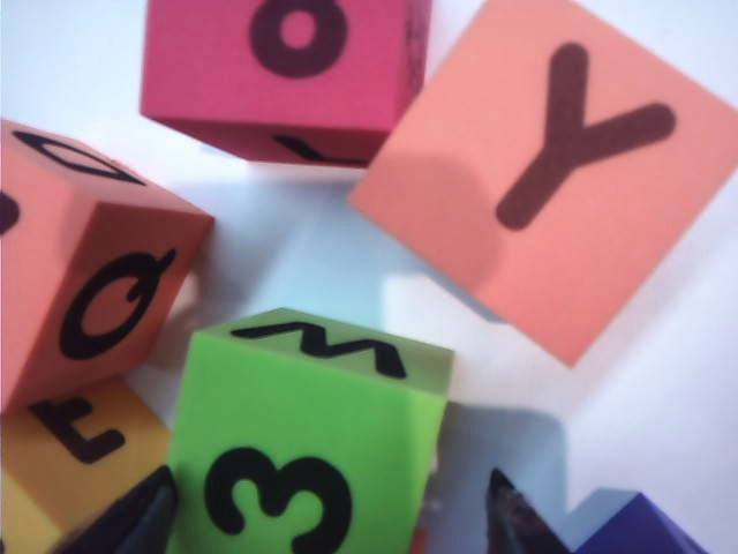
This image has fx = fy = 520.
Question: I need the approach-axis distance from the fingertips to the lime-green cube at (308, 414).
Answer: The approach depth from the fingertips to the lime-green cube at (308, 414) is about 0.9 cm.

